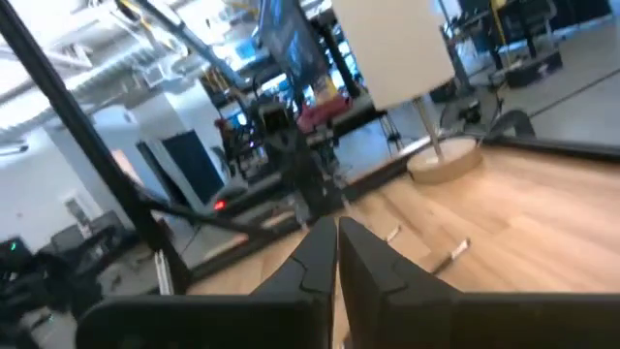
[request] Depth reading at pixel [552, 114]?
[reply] 268 centimeters
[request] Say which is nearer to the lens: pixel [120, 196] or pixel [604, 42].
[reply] pixel [120, 196]
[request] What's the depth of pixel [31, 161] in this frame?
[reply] 373 centimeters
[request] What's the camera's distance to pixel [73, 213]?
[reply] 388 centimeters
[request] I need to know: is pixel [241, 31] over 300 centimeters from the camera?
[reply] yes
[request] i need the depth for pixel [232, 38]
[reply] 433 centimeters
